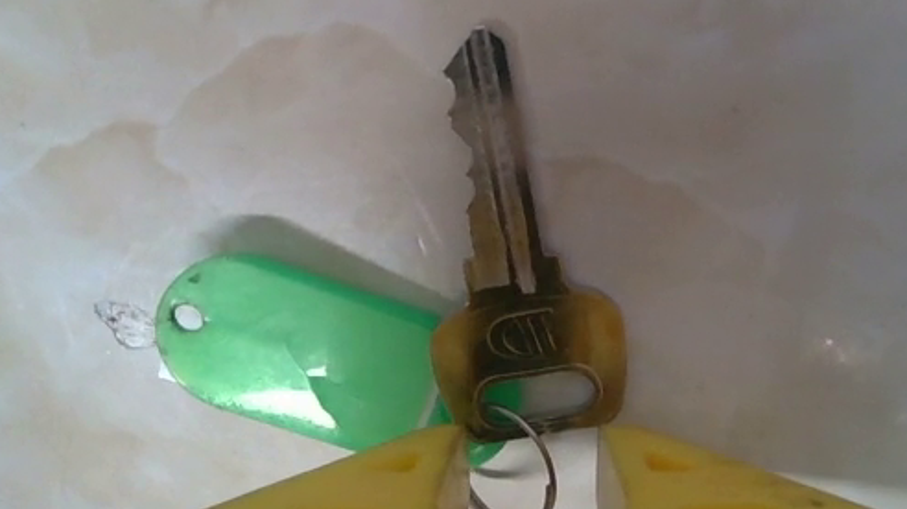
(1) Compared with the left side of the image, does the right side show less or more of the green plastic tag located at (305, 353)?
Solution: less
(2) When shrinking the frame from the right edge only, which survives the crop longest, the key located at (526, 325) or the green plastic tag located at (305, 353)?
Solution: the green plastic tag
